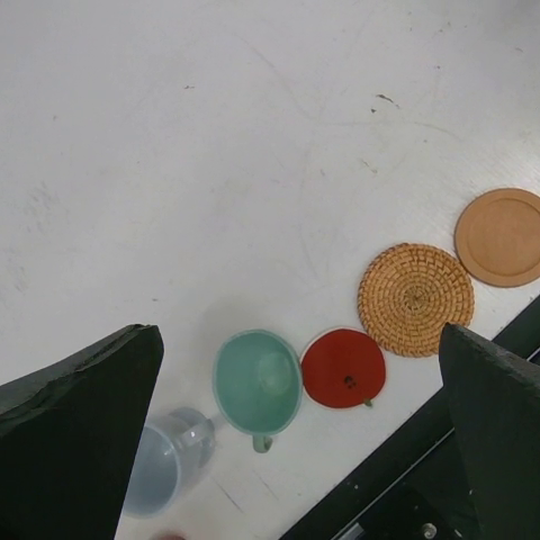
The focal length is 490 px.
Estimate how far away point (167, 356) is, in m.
0.536
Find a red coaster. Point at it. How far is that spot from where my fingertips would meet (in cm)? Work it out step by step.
Where the fingertips would meet: pixel (296, 336), depth ≈ 14.9 cm
Red coaster: pixel (342, 367), depth ≈ 48.3 cm
Ahead = object depth - fingertip depth = 48.3 - 14.9 = 33.4 cm
Right of the fingertips ≈ 4.2 cm
Down from the fingertips ≈ 7.2 cm
Distance = √(ahead² + right² + down²) = √(33.4² + 4.2² + 7.2²) = 34.4 cm
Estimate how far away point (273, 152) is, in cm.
50.9
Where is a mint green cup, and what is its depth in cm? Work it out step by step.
Pixel: (257, 384)
Opposite edges: (220, 347), (294, 416)
Size in the image = √((294 - 220)² + (416 - 347)²) = 101 px
Real size ≈ 9.4 cm
Depth = focal length × real size / size in the image = 490 × 9.4 / 101 = 45.6 cm
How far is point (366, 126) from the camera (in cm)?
48.4
